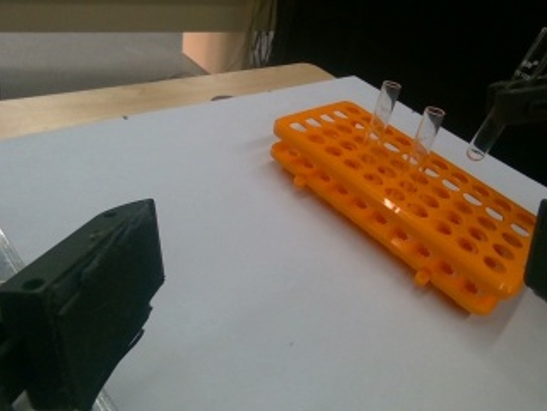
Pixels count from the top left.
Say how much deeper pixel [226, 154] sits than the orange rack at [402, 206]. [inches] 3.6
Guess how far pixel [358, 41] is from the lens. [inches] 51.7
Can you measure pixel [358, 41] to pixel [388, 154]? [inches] 44.4
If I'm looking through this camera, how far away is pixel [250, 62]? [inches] 73.2
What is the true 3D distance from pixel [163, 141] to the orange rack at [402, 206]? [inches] 9.3
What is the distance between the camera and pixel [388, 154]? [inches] 13.5
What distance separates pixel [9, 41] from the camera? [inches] 76.4
